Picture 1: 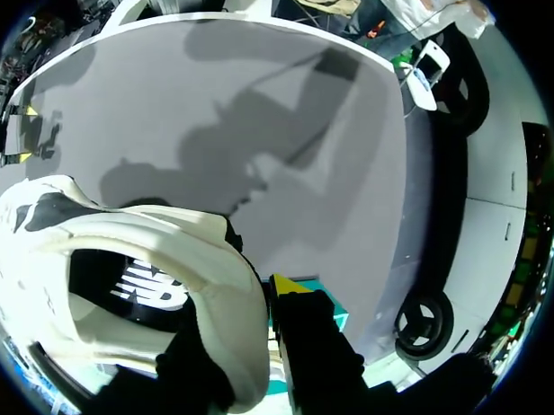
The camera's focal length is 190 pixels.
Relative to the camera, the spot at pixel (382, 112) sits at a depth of 0.417 m.
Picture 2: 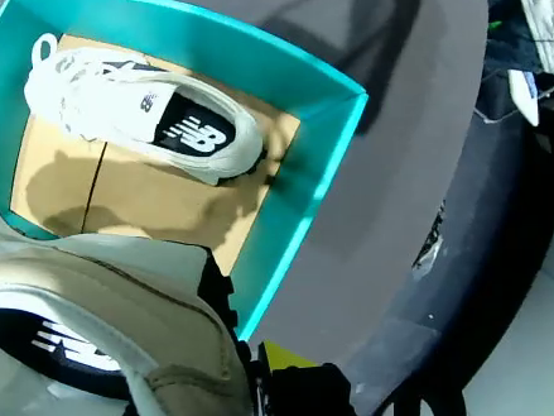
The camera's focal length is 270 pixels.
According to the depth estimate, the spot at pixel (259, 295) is 0.218 m from the camera.
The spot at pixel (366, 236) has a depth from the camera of 0.384 m.
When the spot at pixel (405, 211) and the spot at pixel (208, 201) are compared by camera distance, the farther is the spot at pixel (405, 211).
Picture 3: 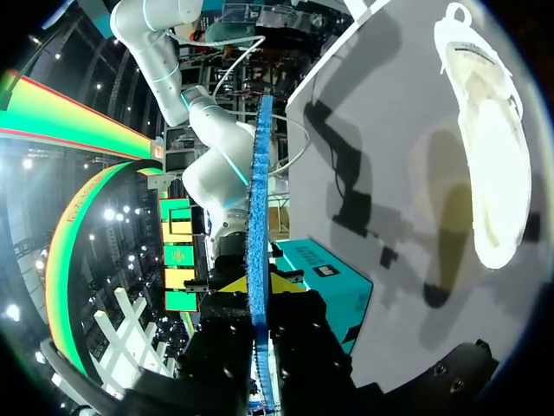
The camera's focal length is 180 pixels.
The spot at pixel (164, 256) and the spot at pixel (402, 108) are 7.497 m apart.
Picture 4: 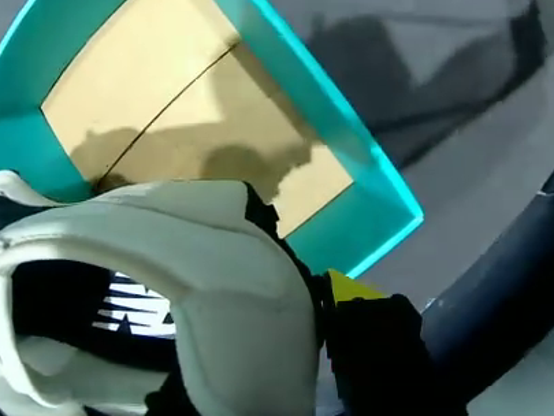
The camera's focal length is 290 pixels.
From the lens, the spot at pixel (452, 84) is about 0.306 m away.
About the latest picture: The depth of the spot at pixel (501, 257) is 1.439 m.
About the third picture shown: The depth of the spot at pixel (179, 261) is 6.093 m.
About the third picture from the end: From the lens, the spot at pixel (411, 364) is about 1.679 m away.
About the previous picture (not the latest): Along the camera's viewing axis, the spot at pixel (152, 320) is 4.891 m out.
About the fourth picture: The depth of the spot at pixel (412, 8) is 0.268 m.
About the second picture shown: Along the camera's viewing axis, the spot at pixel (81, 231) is 0.284 m out.
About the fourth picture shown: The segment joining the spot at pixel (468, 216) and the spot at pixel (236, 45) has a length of 0.411 m.
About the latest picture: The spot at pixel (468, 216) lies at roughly 0.383 m from the camera.
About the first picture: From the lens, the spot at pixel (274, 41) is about 0.318 m away.
